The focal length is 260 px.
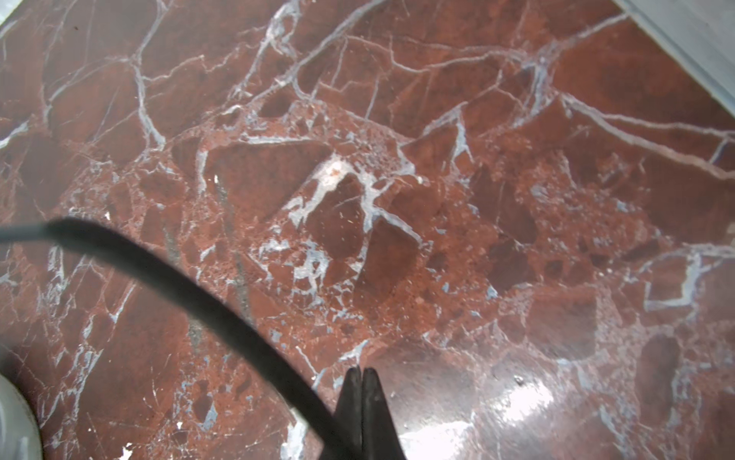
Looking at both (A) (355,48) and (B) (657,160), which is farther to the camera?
(A) (355,48)

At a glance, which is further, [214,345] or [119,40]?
[119,40]

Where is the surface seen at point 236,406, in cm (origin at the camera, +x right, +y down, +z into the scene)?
(-8.0, 10.7, 16.9)

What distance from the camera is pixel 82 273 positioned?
0.21 m

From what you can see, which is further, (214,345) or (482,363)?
(214,345)

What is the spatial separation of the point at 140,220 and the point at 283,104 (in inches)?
5.46

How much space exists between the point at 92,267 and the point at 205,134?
136mm

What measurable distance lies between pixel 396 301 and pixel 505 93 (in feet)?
0.42

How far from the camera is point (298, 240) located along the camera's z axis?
0.17 m

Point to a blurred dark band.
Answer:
(179,278)

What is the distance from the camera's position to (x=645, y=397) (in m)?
0.12

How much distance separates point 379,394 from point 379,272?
8.2 centimetres

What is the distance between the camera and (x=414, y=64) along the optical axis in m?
0.16

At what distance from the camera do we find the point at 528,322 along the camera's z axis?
0.446 ft

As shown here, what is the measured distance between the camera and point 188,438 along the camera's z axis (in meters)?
0.18

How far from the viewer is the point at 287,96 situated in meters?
0.18

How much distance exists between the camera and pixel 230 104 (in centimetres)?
18.9

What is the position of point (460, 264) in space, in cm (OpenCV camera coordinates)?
(5.8, 1.7, 14.6)
